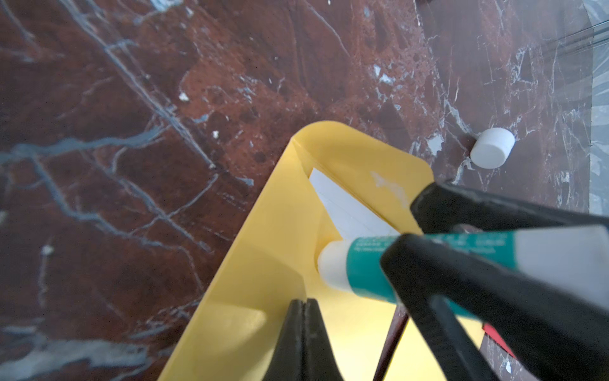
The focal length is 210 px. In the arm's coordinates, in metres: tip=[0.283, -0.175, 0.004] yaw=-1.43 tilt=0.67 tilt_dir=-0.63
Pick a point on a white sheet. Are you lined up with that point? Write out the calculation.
White sheet: at (343, 204)
Spot straight below the gripper: (297, 304)
Error right in the image ≈ 0.027 m
Error up in the image ≈ 0.044 m
Image right, in the arm's axes = (cos(yaw), sin(yaw)) = (cos(-1.43), sin(-1.43)) = (0.140, -0.990)
Image up, in the arm's axes = (-sin(yaw), cos(yaw)) = (0.990, 0.140)
Move = error right * image right + error up * image up = 0.027 * (0.140, -0.990) + 0.044 * (0.990, 0.140) = (0.047, -0.021) m
Target = tip + move = (0.283, -0.175) + (0.047, -0.021) = (0.330, -0.196) m
Length of the move = sqrt(0.047^2 + (-0.021)^2) = 0.051 m
Lined up (within 0.02 m)? 0.051 >= 0.02, so no
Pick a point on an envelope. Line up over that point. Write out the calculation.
Envelope: at (264, 237)
Spot straight below the gripper: (297, 304)
Error right in the image ≈ -0.017 m
Error up in the image ≈ 0.032 m
Image right, in the arm's axes = (cos(yaw), sin(yaw)) = (cos(-1.43), sin(-1.43)) = (0.140, -0.990)
Image up, in the arm's axes = (-sin(yaw), cos(yaw)) = (0.990, 0.140)
Move = error right * image right + error up * image up = -0.017 * (0.140, -0.990) + 0.032 * (0.990, 0.140) = (0.029, 0.021) m
Target = tip + move = (0.283, -0.175) + (0.029, 0.021) = (0.312, -0.154) m
Length of the move = sqrt(0.029^2 + 0.021^2) = 0.036 m
Lined up before moving (within 0.02 m)? 0.036 >= 0.02, so no
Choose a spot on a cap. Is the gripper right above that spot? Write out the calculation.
Cap: at (492, 150)
Spot straight below the gripper: (297, 304)
Error right in the image ≈ 0.166 m
Error up in the image ≈ 0.080 m
Image right, in the arm's axes = (cos(yaw), sin(yaw)) = (cos(-1.43), sin(-1.43)) = (0.140, -0.990)
Image up, in the arm's axes = (-sin(yaw), cos(yaw)) = (0.990, 0.140)
Move = error right * image right + error up * image up = 0.166 * (0.140, -0.990) + 0.080 * (0.990, 0.140) = (0.102, -0.153) m
Target = tip + move = (0.283, -0.175) + (0.102, -0.153) = (0.385, -0.328) m
Length of the move = sqrt(0.102^2 + (-0.153)^2) = 0.184 m
Lined up (within 0.02 m)? 0.184 >= 0.02, so no
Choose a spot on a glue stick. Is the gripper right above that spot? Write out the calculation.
Glue stick: at (365, 264)
Spot straight below the gripper: (297, 304)
Error right in the image ≈ 0.013 m
Error up in the image ≈ 0.024 m
Image right, in the arm's axes = (cos(yaw), sin(yaw)) = (cos(-1.43), sin(-1.43)) = (0.140, -0.990)
Image up, in the arm's axes = (-sin(yaw), cos(yaw)) = (0.990, 0.140)
Move = error right * image right + error up * image up = 0.013 * (0.140, -0.990) + 0.024 * (0.990, 0.140) = (0.026, -0.010) m
Target = tip + move = (0.283, -0.175) + (0.026, -0.010) = (0.309, -0.185) m
Length of the move = sqrt(0.026^2 + (-0.010)^2) = 0.028 m
Lined up (within 0.02 m)? 0.028 >= 0.02, so no
